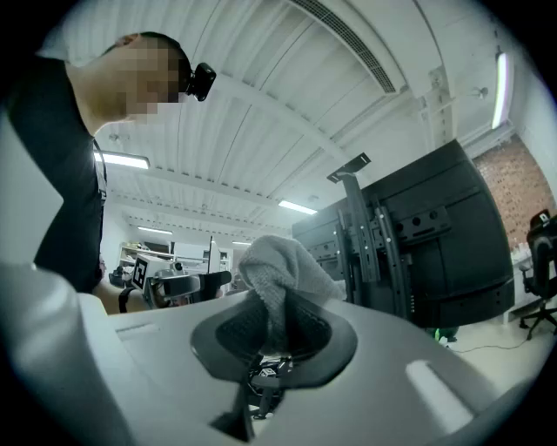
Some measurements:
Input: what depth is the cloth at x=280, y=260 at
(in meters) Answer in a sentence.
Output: The z-distance from the camera to the cloth at x=280, y=260 is 0.10 meters.
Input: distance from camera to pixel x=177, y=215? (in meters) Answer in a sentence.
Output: The z-distance from the camera to pixel x=177, y=215 is 2.99 meters.
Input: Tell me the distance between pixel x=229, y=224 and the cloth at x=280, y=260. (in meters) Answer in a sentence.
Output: The distance from pixel x=229, y=224 to the cloth at x=280, y=260 is 3.94 meters.
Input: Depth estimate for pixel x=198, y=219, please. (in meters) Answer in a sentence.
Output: Pixel x=198, y=219 appears at a camera distance of 3.29 meters.
